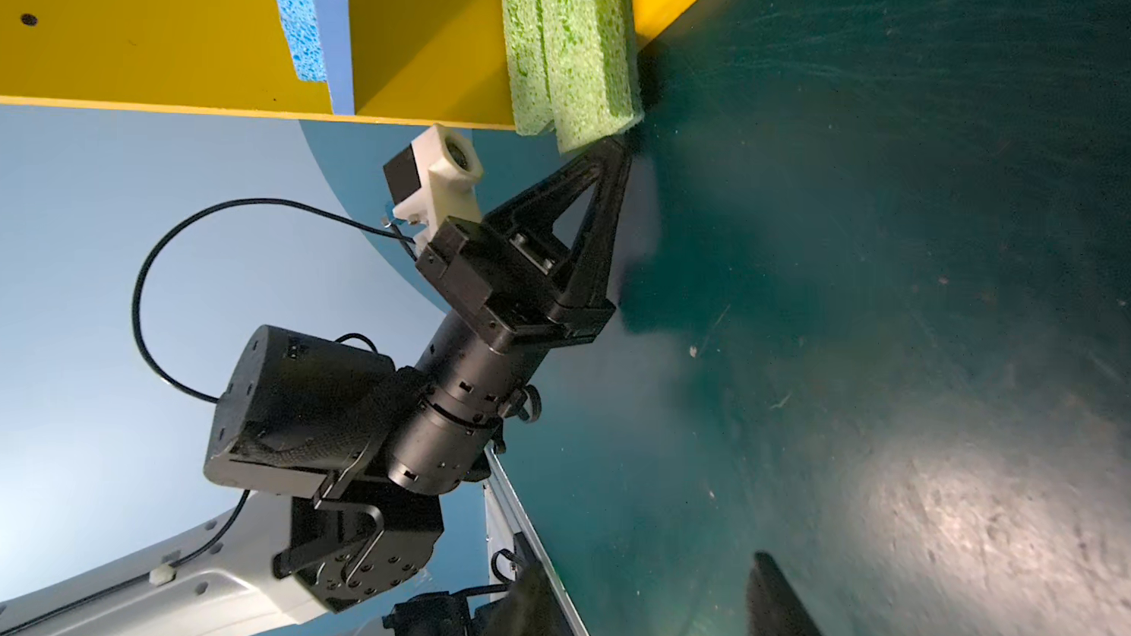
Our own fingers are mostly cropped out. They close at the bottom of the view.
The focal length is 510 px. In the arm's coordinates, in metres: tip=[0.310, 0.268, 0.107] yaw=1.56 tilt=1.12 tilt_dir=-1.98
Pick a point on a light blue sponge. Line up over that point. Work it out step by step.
Light blue sponge: pixel (296, 11)
Going straight down, the gripper lands at: (947, 471)
Gap right in the image ≈ -0.194 m
Gap up in the image ≈ 0.150 m
Image right, in the arm's axes = (cos(yaw), sin(yaw)) = (cos(1.56), sin(1.56)) = (0.011, 1.000)
Image up, in the arm's axes = (-sin(yaw), cos(yaw)) = (-1.000, 0.011)
Move = gap right * image right + gap up * image up = -0.194 * (0.011, 1.000) + 0.150 * (-1.000, 0.011) = (-0.152, -0.192) m
Goal = tip + move = (0.310, 0.268) + (-0.152, -0.192) = (0.158, 0.076) m
Distance to move = sqrt((-0.152)^2 + (-0.192)^2) = 0.245 m
Lined up before the move (within 0.02 m)? 0.245 >= 0.02, so no
